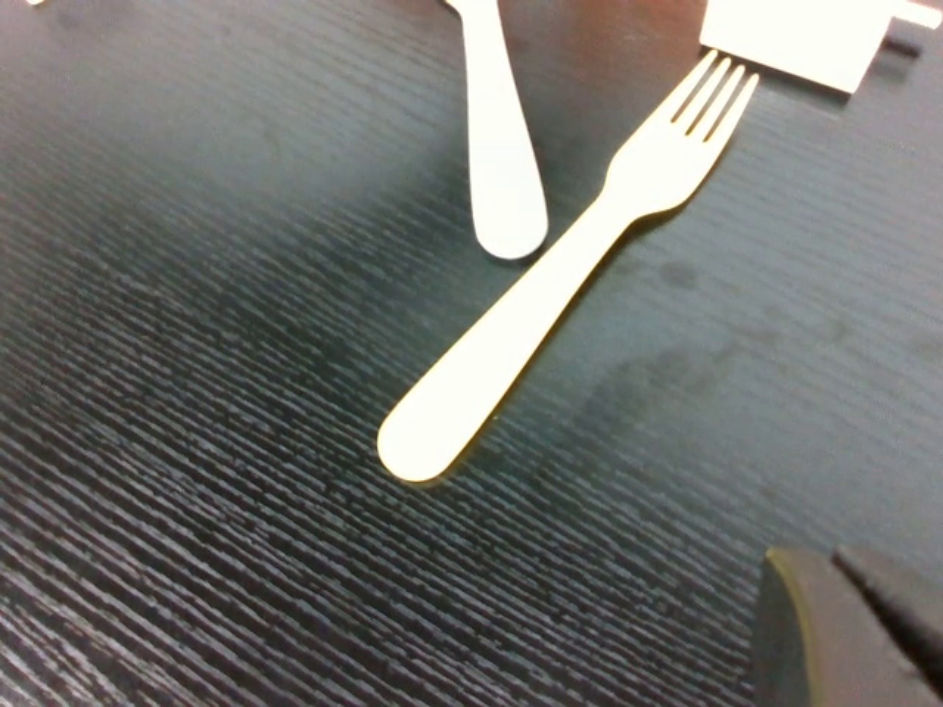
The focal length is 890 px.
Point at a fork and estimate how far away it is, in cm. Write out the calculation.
Pixel: (656, 170)
Endpoints: (389, 469), (743, 74)
Apparent size = √((743 − 389)² + (469 − 74)²) = 530 px
Real size ≈ 17.8 cm
Distance = focal length × real size ÷ apparent size = 890 × 17.8 ÷ 530 = 29.9 cm
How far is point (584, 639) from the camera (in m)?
0.246
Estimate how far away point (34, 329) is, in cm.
29.0
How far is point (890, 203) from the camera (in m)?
0.285
